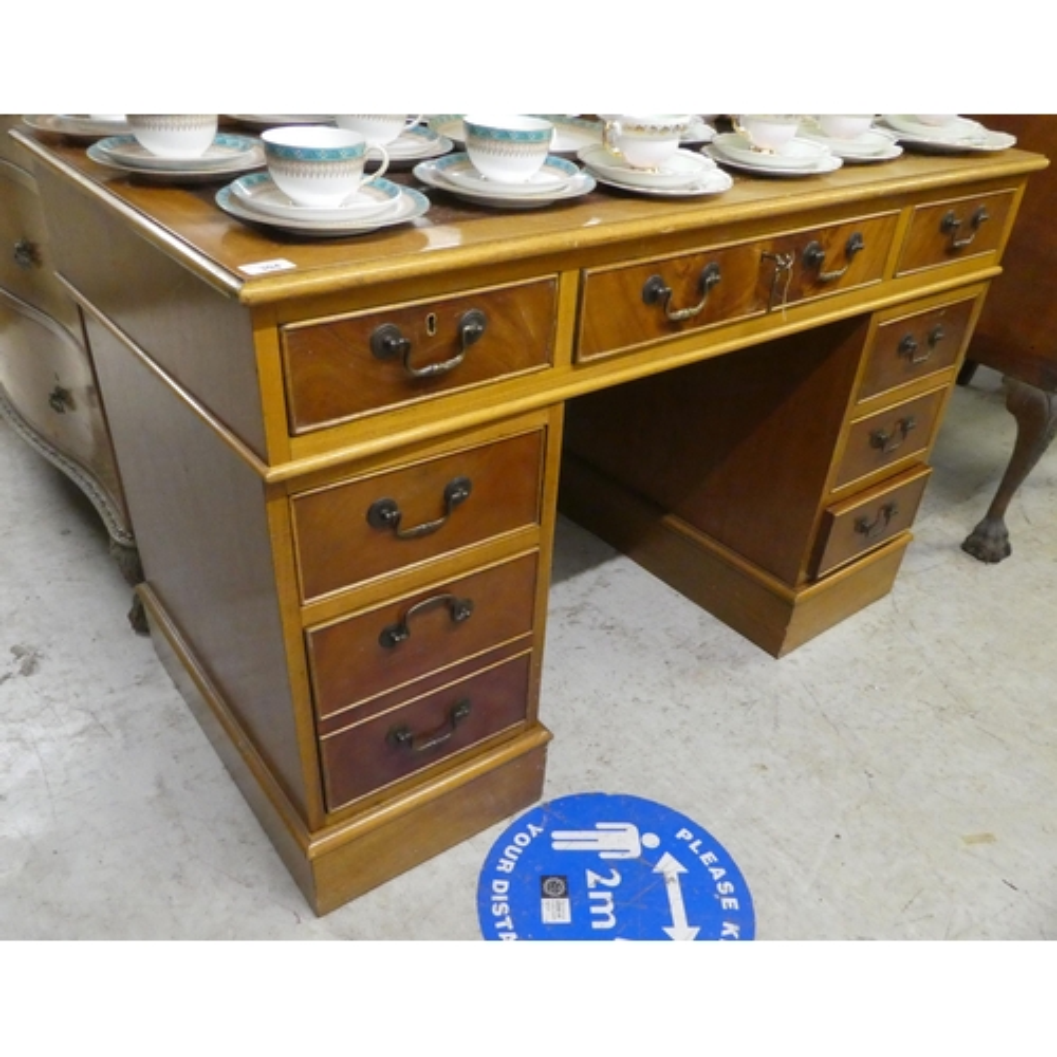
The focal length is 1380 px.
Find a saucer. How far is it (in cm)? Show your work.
Location: (326, 227)
Edges: (220, 208), (421, 214)
Size in pixels = √((421 - 220)² + (214 - 208)²) = 201 px
Physical size ≈ 17.9 cm
Depth = focal length × physical size / size in pixels = 1380 × 17.9 / 201 = 122.9 cm
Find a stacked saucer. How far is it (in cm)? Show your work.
Location: (322, 218)
Edges: (216, 201), (425, 210)
Size in pixels = √((425 - 216)² + (210 - 201)²) = 209 px
Physical size ≈ 18.3 cm
Depth = focal length × physical size / size in pixels = 1380 × 18.3 / 209 = 120.8 cm
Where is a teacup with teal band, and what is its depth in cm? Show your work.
Location: (320, 163)
Edges: (265, 157), (385, 170)
Size in pixels = √((385 - 265)² + (170 - 157)²) = 121 px
Physical size ≈ 10.4 cm
Depth = focal length × physical size / size in pixels = 1380 × 10.4 / 121 = 118.6 cm
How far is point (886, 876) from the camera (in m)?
1.634
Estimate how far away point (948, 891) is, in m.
1.616
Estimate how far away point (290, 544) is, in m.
1.261
